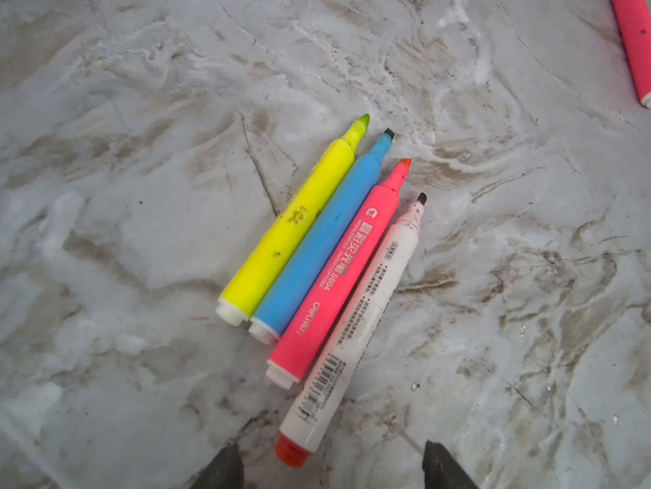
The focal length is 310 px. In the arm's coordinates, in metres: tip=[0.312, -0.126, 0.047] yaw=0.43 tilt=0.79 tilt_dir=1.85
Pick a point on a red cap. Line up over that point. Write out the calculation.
Red cap: at (293, 455)
Going straight down, the gripper lands at: (320, 448)
Error right in the picture ~ -0.011 m
Error up in the picture ~ 0.000 m
Picture right, in the arm's axes = (cos(yaw), sin(yaw)) = (cos(0.43), sin(0.43)) = (0.909, 0.417)
Picture up, in the arm's axes = (-sin(yaw), cos(yaw)) = (-0.417, 0.909)
Move = error right * picture right + error up * picture up = -0.011 * (0.909, 0.417) + 0.000 * (-0.417, 0.909) = (-0.010, -0.005) m
New position = tip + move = (0.312, -0.126) + (-0.010, -0.005) = (0.302, -0.131) m
Distance to move = sqrt((-0.010)**2 + (-0.005)**2) = 0.011 m
Already lined up (within 0.02 m)? 0.011 < 0.02, so yes
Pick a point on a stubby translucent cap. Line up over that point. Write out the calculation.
Stubby translucent cap: at (228, 313)
Going straight down, the gripper lands at: (320, 448)
Error right in the picture ~ -0.040 m
Error up in the picture ~ 0.050 m
Picture right, in the arm's axes = (cos(yaw), sin(yaw)) = (cos(0.43), sin(0.43)) = (0.909, 0.417)
Picture up, in the arm's axes = (-sin(yaw), cos(yaw)) = (-0.417, 0.909)
Move = error right * picture right + error up * picture up = -0.040 * (0.909, 0.417) + 0.050 * (-0.417, 0.909) = (-0.057, 0.029) m
New position = tip + move = (0.312, -0.126) + (-0.057, 0.029) = (0.255, -0.097) m
Distance to move = sqrt((-0.057)**2 + 0.029**2) = 0.064 m
Already lined up (within 0.02 m)? 0.064 >= 0.02, so no
